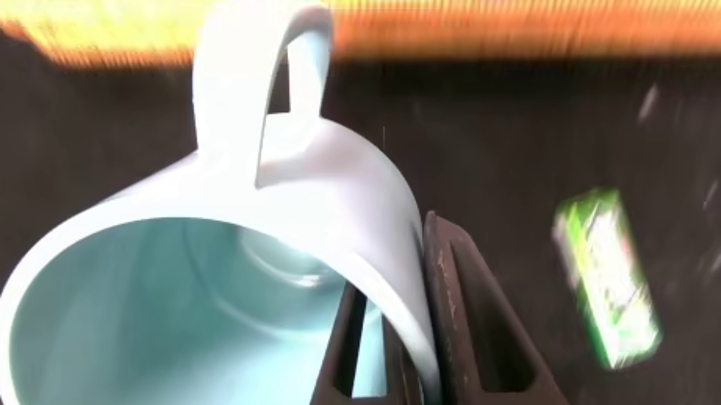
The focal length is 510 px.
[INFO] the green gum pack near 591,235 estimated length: 3.4 inches
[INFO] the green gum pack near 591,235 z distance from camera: 9.6 inches
